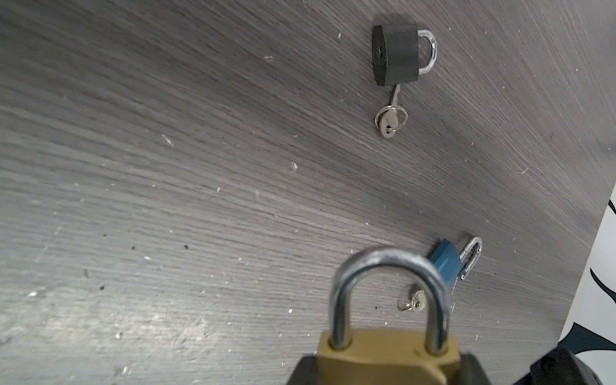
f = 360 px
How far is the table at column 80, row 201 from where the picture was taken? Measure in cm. The camera depth at the table at column 80, row 201 is 16.0 centimeters.
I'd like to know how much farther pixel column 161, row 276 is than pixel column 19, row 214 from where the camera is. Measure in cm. Pixel column 161, row 276 sits deeper in the scene than pixel column 19, row 214, by 3.0 centimeters.
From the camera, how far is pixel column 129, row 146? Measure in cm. From the lens, pixel column 129, row 146 is about 16.2 centimeters away.
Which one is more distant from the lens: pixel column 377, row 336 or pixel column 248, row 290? Comparing pixel column 248, row 290 and pixel column 377, row 336, the more distant object is pixel column 248, row 290.
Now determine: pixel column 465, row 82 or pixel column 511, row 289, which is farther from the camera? Looking at pixel column 465, row 82 and pixel column 511, row 289, the one further back is pixel column 511, row 289.
